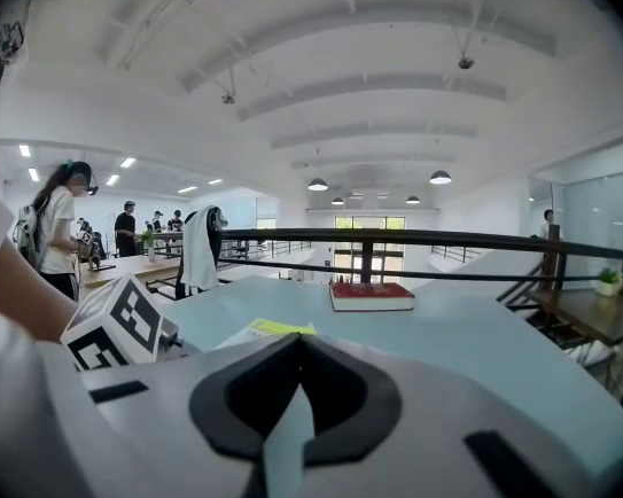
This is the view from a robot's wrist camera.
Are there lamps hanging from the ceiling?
Yes, several lamps hang from the ceiling.

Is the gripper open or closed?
Closed, or nearly so

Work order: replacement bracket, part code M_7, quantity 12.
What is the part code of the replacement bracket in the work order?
M_7

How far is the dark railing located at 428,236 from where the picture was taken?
The scene depth at the dark railing located at 428,236 is 0.76 metres.

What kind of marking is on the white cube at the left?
It has black, blocky square markings like a printed code.

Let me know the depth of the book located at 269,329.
The z-distance from the camera to the book located at 269,329 is 0.41 metres.

